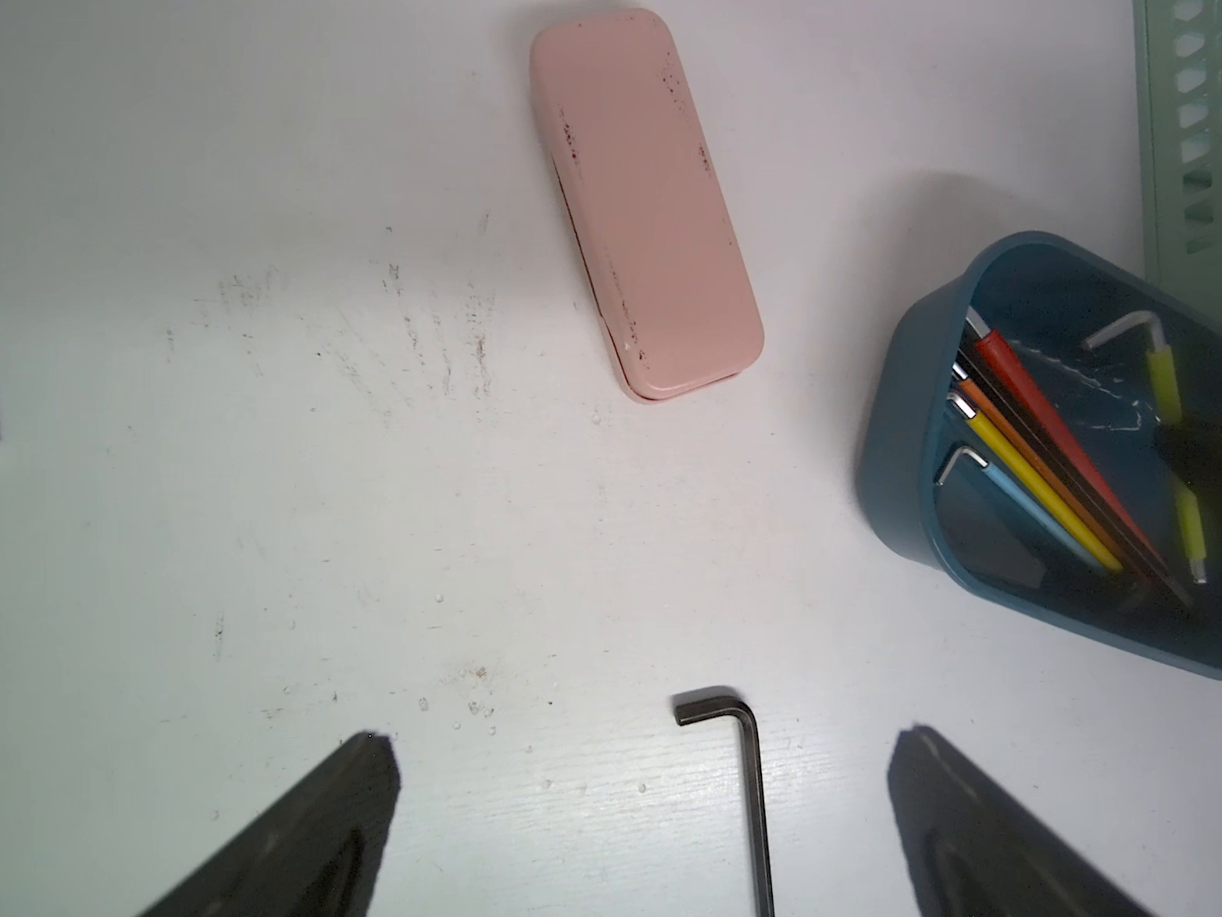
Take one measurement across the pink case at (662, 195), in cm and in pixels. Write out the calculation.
Real size ≈ 7.0 cm
Endpoints: (574, 224), (716, 178)
Size in the image = √((716 - 574)² + (224 - 178)²) = 149 px
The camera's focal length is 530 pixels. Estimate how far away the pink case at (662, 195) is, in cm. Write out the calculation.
Depth = focal length × real size / size in the image = 530 × 7.0 / 149 = 24.9 cm
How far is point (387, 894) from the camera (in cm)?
23.5
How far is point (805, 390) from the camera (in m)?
0.288
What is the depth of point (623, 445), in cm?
26.4
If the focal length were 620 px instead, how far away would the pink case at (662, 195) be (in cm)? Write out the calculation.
Depth = focal length × real size / size in the image = 620 × 7.0 / 149 = 29.1 cm
